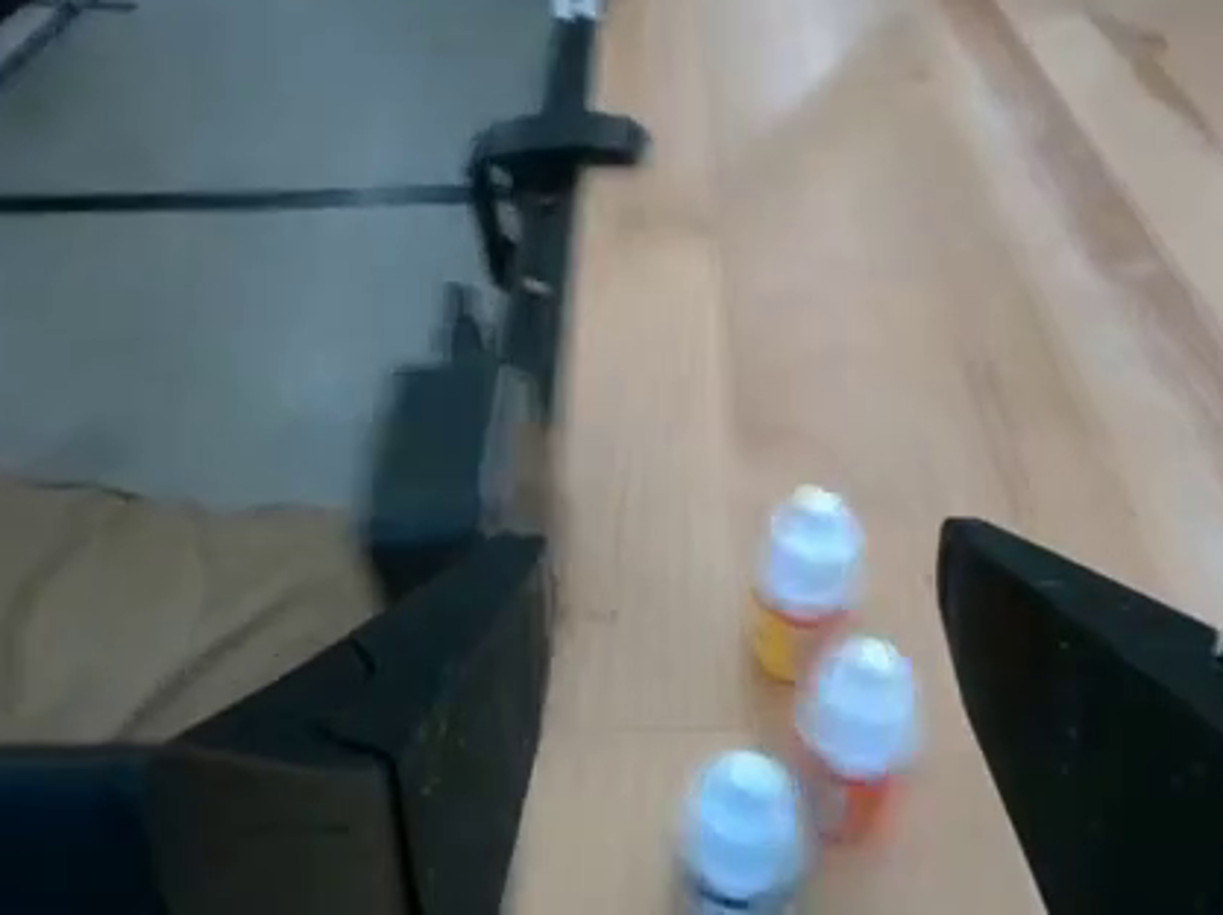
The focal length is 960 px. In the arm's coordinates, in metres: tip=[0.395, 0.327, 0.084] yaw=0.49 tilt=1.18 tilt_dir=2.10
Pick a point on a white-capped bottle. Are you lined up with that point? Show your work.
White-capped bottle: at (808, 590)
Going straight down, the gripper lands at: (757, 732)
Gap right in the image ≈ 0.011 m
Gap up in the image ≈ 0.035 m
Image right, in the arm's axes = (cos(yaw), sin(yaw)) = (cos(0.49), sin(0.49)) = (0.882, 0.471)
Image up, in the arm's axes = (-sin(yaw), cos(yaw)) = (-0.471, 0.882)
Move = gap right · image right + gap up · image up = 0.011 · (0.882, 0.471) + 0.035 · (-0.471, 0.882) = (-0.007, 0.036) m
Target = tip + move = (0.395, 0.327) + (-0.007, 0.036) = (0.388, 0.363) m
Length of the move = √((-0.007)² + 0.036²) = 0.037 m
Lined up (within 0.02 m)? 0.037 ≥ 0.02, so no
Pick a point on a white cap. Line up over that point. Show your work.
White cap: at (860, 722)
Going straight down, the gripper lands at: (757, 732)
Gap right in the image ≈ 0.016 m
Gap up in the image ≈ 0.006 m
Image right, in the arm's axes = (cos(yaw), sin(yaw)) = (cos(0.49), sin(0.49)) = (0.882, 0.471)
Image up, in the arm's axes = (-sin(yaw), cos(yaw)) = (-0.471, 0.882)
Move = gap right · image right + gap up · image up = 0.016 · (0.882, 0.471) + 0.006 · (-0.471, 0.882) = (0.011, 0.013) m
Target = tip + move = (0.395, 0.327) + (0.011, 0.013) = (0.406, 0.340) m
Length of the move = √(0.011² + 0.013²) = 0.017 m
Lined up before the move (within 0.02 m)? 0.017 < 0.02, so yes
